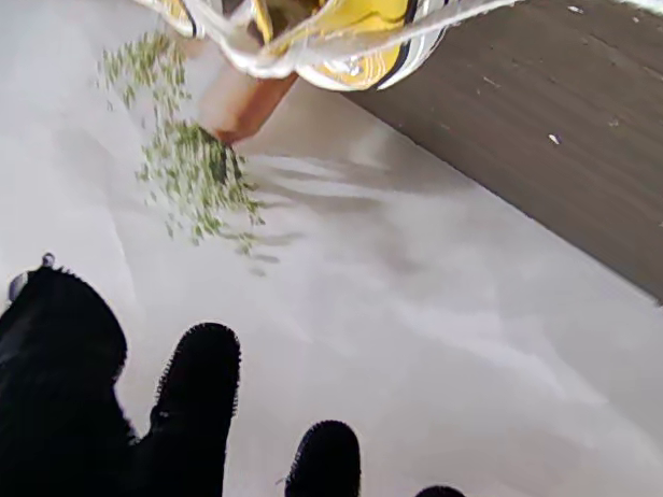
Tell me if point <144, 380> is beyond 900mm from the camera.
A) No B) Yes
A)
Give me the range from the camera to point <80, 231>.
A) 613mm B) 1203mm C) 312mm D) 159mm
A)
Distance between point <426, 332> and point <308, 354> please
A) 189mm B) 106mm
B)
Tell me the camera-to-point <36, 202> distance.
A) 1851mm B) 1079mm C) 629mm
C)
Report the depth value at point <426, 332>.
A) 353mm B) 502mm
B)
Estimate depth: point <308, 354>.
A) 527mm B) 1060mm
A)
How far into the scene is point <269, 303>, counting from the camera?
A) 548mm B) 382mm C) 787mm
A)
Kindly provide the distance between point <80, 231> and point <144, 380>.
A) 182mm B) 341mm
A)
